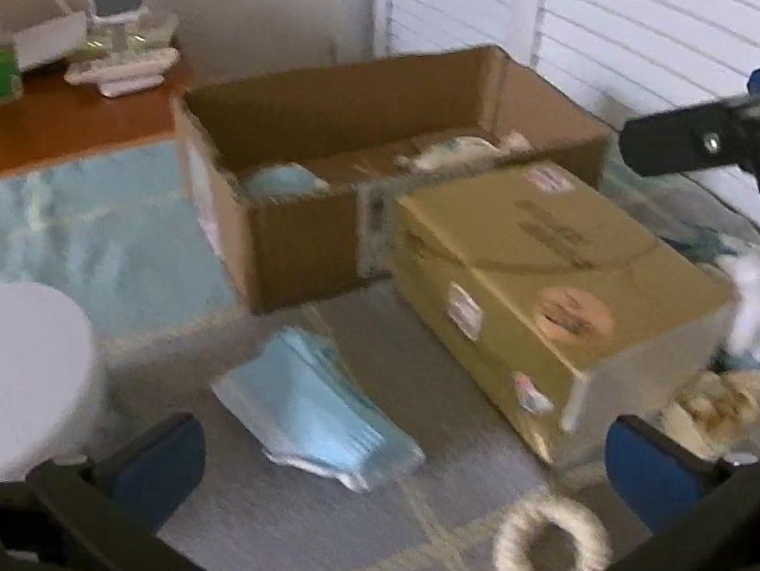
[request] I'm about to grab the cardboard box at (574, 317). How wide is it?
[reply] 0.137 m, roughly.
